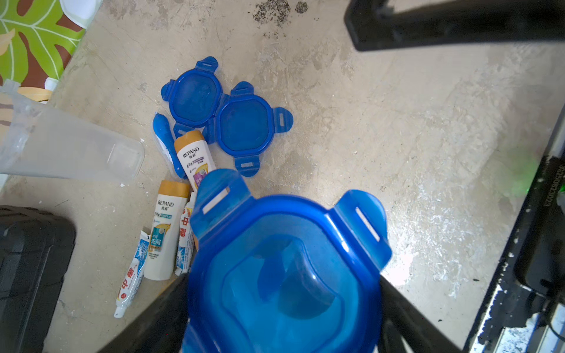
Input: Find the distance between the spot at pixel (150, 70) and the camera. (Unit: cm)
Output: approx. 32.8 centimetres
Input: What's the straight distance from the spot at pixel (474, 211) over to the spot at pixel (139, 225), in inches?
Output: approx. 16.9 inches
